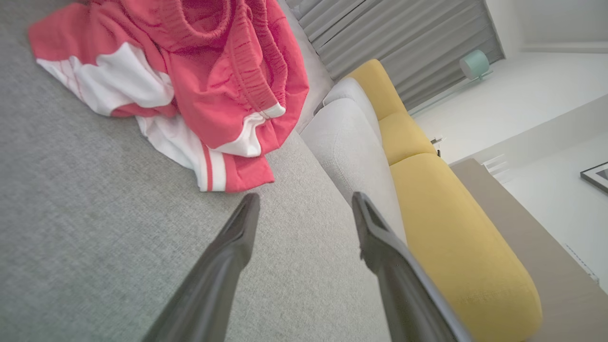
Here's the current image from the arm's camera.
1. Distance from camera to the point at 174,170: does it exceed 80 mm?
[A] No
[B] Yes
[B]
2. From the camera, how far is the point at 509,14?
[A] 2728 mm
[B] 4034 mm
[A]
3. quick check: the point at 62,309 or the point at 206,273 closer to cam?
[A] the point at 206,273
[B] the point at 62,309
[A]
4. Determine whether the point at 261,238 is positioned farther from the camera than the point at 437,90.
[A] Yes
[B] No
[B]
5. Does the gap between the lens and the point at 489,89 exceed 1000 mm?
[A] Yes
[B] No
[A]
6. If you stretched a string from the point at 261,238 straight to the point at 509,14, how long would it be?
[A] 2474 mm
[B] 4213 mm
[B]
